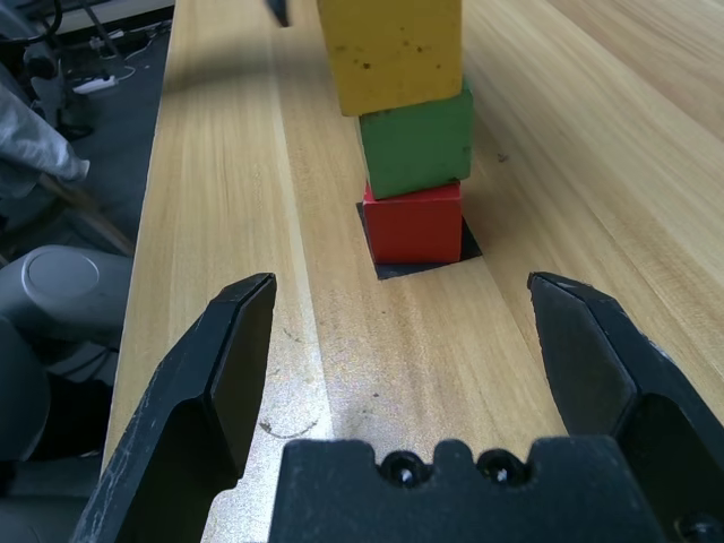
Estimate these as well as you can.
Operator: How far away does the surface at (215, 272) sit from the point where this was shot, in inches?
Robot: Looks like 8.8 inches.
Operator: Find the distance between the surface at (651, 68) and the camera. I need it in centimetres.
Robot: I'd estimate 27.4 centimetres.
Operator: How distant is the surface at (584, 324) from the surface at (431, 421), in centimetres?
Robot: I get 8.4 centimetres.
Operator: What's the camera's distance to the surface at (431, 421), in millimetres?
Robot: 162 millimetres from the camera.
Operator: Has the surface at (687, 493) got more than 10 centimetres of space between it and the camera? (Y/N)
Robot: N
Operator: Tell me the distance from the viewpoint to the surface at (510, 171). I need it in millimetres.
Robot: About 236 millimetres.
